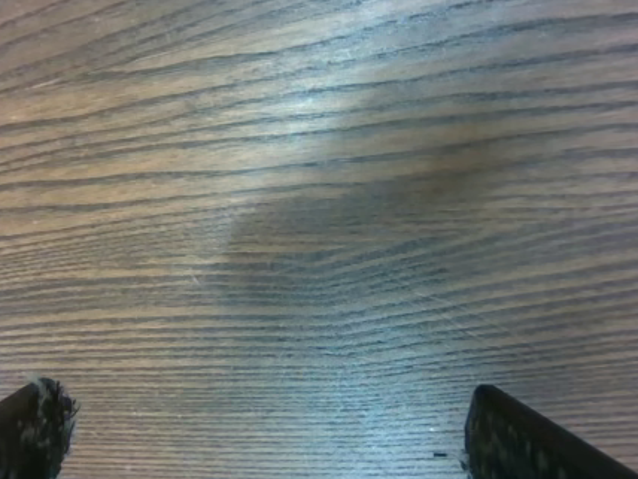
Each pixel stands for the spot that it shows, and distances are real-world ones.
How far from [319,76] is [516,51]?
0.056 metres

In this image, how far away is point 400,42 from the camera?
0.145 meters

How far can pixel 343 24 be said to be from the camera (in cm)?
14.5

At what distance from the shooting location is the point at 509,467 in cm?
8.3

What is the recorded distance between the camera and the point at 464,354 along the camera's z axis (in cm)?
16.7

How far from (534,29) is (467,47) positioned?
0.018 metres

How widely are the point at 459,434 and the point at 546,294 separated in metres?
0.058

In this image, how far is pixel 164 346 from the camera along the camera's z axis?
0.183m

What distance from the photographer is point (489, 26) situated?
0.140 meters

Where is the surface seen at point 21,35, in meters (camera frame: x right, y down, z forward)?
(-0.105, -0.072, 0.159)

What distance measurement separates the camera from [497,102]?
0.145 m

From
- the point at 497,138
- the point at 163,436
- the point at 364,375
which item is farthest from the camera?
the point at 163,436

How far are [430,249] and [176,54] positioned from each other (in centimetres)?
10.4

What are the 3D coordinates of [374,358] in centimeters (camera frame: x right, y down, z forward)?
(1.9, 4.2, 17.2)

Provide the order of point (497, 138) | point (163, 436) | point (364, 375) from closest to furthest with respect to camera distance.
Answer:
1. point (497, 138)
2. point (364, 375)
3. point (163, 436)

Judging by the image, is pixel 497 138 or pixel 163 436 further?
pixel 163 436

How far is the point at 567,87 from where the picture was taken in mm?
142

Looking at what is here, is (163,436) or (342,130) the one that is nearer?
(342,130)

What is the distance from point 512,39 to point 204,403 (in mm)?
163

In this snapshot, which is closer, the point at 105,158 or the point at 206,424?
the point at 105,158

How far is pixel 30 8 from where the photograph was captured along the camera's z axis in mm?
156

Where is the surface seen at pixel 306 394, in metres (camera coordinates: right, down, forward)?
(-0.005, 0.057, 0.180)
